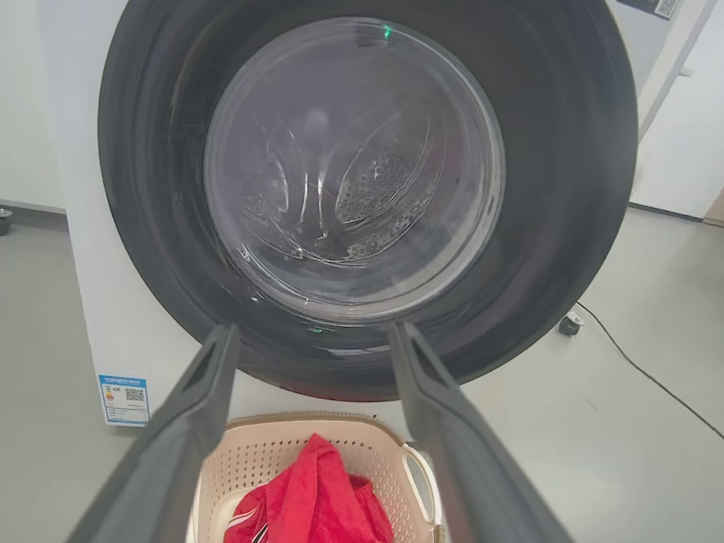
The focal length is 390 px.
What margin of depth does the surface at column 338, row 18 have over the surface at column 502, row 498? In inches, please. Answer in JSON. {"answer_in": 10.7}
What margin of depth does the surface at column 687, row 222 have over the surface at column 129, row 90? In inches, please. Answer in JSON. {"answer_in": 120.4}
What margin of depth does the surface at column 721, row 502 have over the surface at column 573, row 110? In inches, please. Answer in JSON. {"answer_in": 18.6}
Report the depth value at the surface at column 717, row 303. In inches, please. Answer in JSON. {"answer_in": 72.0}
how far apart the surface at column 502, row 498 and the surface at column 717, row 303
In inches, please. Answer in JSON. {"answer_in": 90.9}
Determine the distance from the surface at column 129, row 90 to the surface at column 338, row 18. In inches, please. Answer in JSON. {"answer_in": 7.6}
